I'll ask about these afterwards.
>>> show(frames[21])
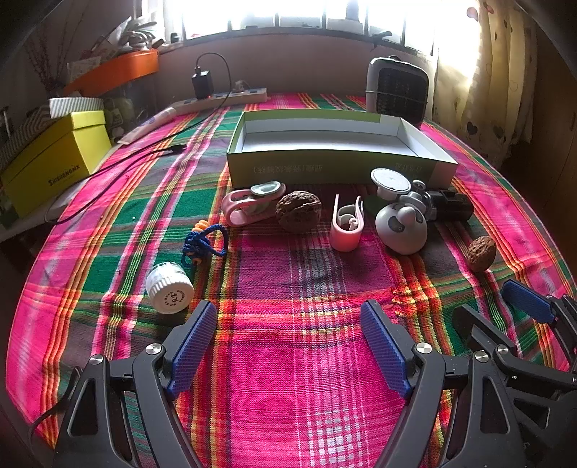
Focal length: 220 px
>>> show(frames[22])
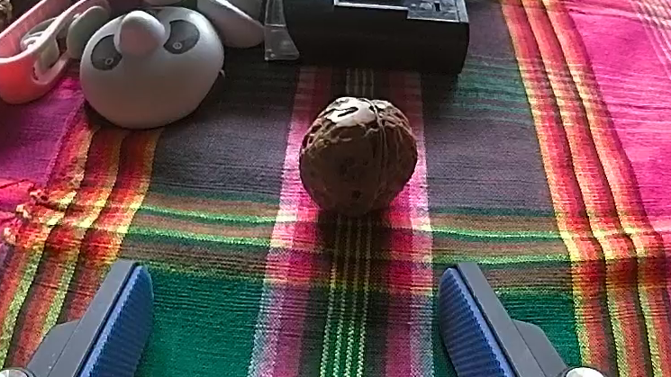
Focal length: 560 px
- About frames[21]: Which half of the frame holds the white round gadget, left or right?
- left
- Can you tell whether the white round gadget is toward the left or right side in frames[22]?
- left
